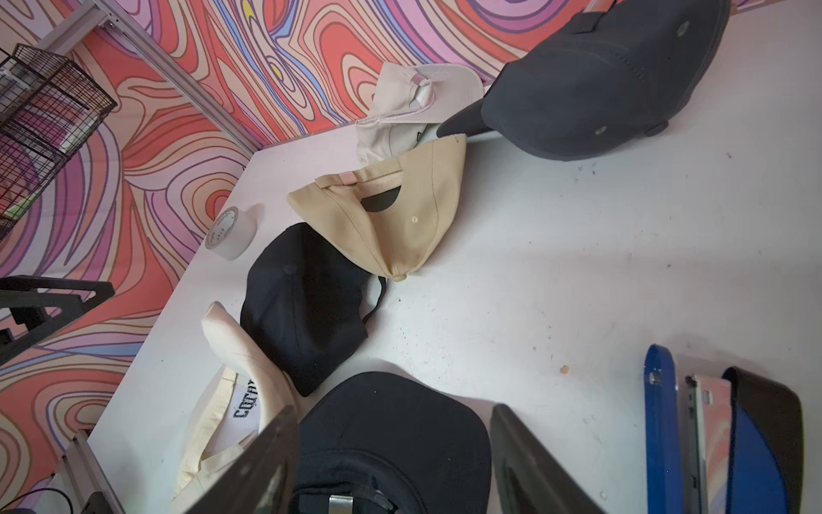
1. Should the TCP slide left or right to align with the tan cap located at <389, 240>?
Left.
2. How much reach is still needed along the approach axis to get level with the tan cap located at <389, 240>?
25.9 cm.
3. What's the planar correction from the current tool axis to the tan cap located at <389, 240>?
1.2 cm left, 5.2 cm down.
